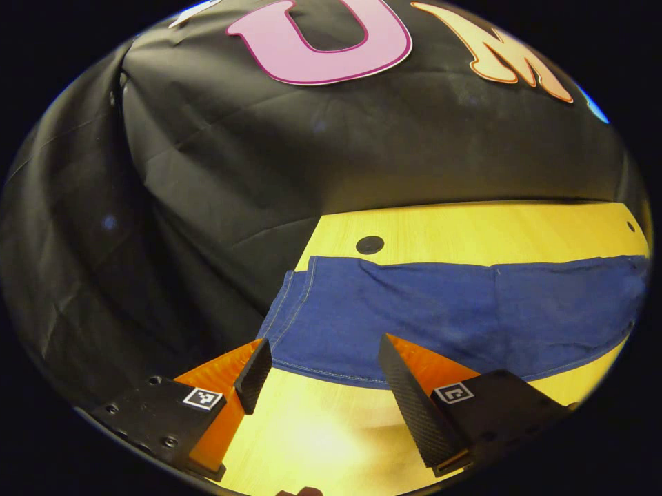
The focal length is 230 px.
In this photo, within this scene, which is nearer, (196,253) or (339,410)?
(339,410)

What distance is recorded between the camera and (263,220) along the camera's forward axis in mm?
570

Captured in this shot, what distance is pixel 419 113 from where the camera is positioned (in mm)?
304

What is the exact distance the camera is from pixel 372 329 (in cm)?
27.3

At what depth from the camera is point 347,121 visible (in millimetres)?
348

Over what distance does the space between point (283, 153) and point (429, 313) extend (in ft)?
1.409

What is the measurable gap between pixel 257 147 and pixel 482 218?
1.671 ft

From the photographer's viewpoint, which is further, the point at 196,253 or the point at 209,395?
the point at 196,253

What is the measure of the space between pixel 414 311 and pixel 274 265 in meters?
0.508

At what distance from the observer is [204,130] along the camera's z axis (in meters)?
0.389

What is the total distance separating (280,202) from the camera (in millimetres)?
522

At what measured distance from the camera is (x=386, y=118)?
12.86 inches

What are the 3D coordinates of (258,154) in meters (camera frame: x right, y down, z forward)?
(-0.157, -0.236, 0.430)

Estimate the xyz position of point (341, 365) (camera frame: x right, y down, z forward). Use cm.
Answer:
(1.6, 17.1, 24.7)

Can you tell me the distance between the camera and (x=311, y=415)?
0.197m

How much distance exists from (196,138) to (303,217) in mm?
371

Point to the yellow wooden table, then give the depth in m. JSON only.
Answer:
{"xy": [466, 230], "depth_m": 0.375}
